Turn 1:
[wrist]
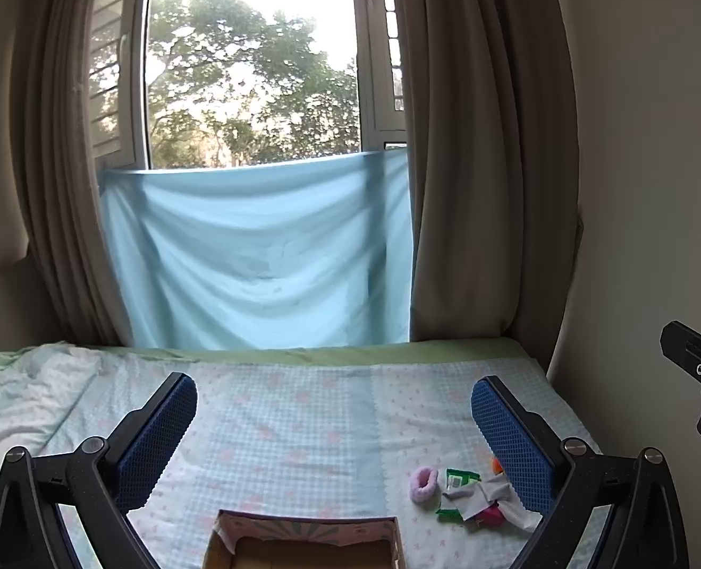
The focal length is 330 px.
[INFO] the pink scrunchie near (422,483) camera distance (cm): 56.7
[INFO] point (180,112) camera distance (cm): 101.5
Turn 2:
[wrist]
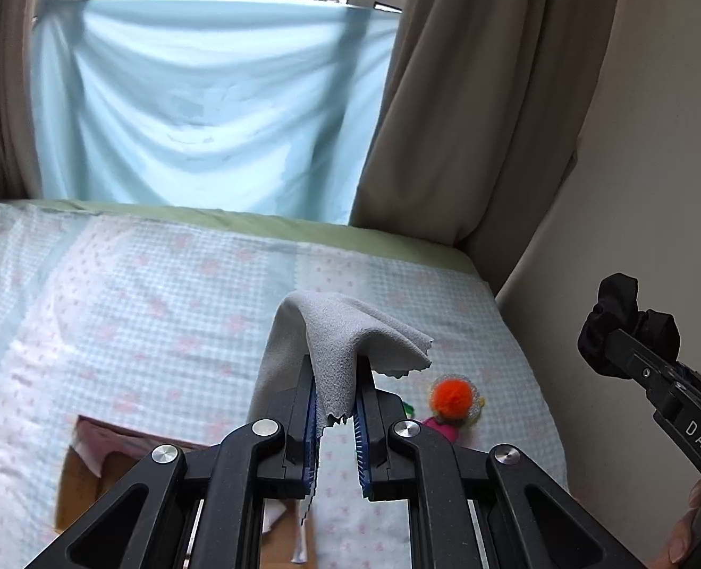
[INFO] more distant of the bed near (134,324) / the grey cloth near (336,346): bed
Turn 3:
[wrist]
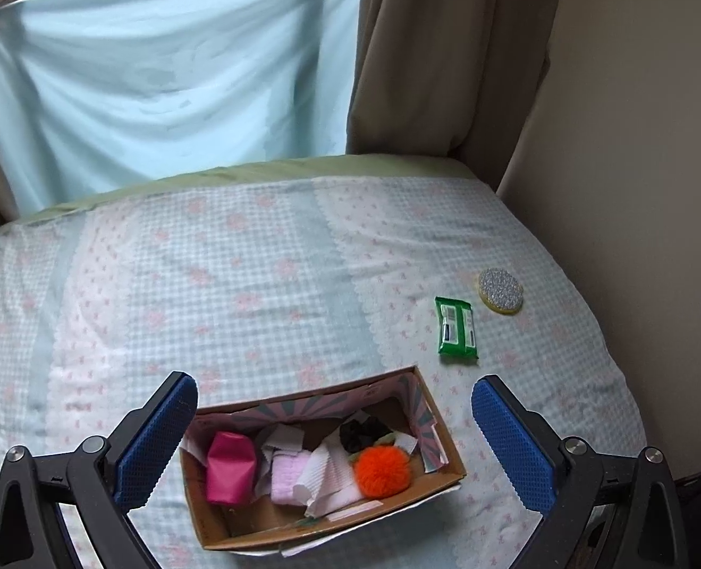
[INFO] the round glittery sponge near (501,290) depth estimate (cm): 63.6
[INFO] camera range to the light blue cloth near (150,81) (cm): 68.2
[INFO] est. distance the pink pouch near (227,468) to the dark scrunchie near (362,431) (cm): 18.6
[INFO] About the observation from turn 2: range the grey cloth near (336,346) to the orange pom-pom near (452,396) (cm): 47.4
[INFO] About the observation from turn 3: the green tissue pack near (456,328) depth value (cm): 56.5
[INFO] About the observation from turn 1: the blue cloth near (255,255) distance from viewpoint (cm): 119.2
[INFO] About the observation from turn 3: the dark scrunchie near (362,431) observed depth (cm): 41.5
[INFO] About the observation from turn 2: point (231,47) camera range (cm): 72.0
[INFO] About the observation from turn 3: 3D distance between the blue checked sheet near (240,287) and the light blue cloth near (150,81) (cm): 71.7
